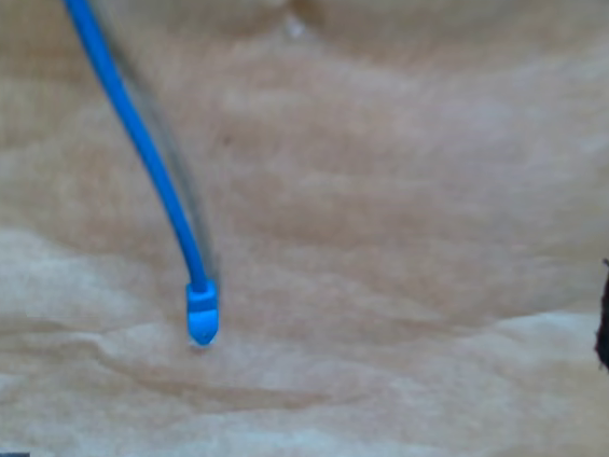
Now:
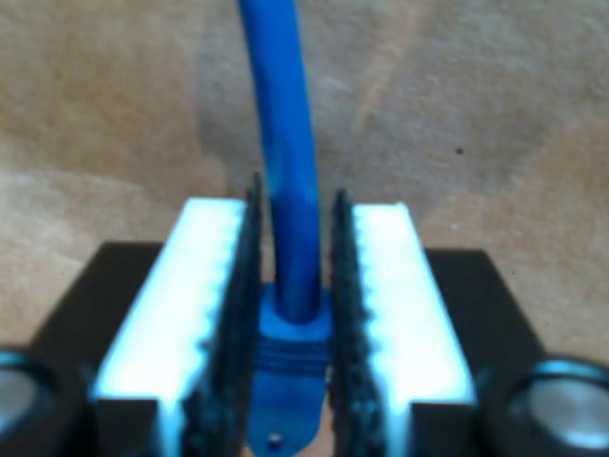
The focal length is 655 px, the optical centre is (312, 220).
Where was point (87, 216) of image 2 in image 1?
[101, 271]
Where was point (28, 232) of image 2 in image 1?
[76, 281]
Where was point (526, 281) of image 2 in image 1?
[267, 269]
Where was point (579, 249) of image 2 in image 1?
[281, 256]
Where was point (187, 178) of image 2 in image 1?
[139, 252]
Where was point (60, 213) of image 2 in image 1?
[90, 272]
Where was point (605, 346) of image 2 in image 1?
[300, 286]
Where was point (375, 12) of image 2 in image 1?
[196, 194]
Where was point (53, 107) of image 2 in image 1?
[85, 236]
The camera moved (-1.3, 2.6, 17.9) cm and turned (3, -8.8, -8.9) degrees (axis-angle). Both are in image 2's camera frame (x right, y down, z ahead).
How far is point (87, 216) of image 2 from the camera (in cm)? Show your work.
Same point in image 1: (101, 271)
Lens distortion: small
Corrected for the turn = (101, 271) rotated by (-3, 8.8, 8.9) degrees = (199, 278)
Parallax in x = 199 - 87 = 112 px
Pixels from centre = 199 - 312 = -113 px
Depth = (focal length · move right - pixels from centre · move ahead) / parallax = (655 · (-1.3) - (-113) · 17.9) / 112 = (-851.5 - (-2022.7)) / 112 = 1171.2 / 112 = 10.5 cm
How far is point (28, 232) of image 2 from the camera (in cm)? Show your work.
Same point in image 1: (76, 281)
Lens distortion: small
Corrected for the turn = (76, 281) rotated by (-3, 8.8, 8.9) degrees = (175, 284)
Parallax in x = 175 - 28 = 147 px
Pixels from centre = 175 - 312 = -137 px
Depth = (focal length · move right - pixels from centre · move ahead) / parallax = (655 · (-1.3) - (-137) · 17.9) / 147 = (-851.5 - (-2452.3)) / 147 = 1600.8 / 147 = 10.9 cm
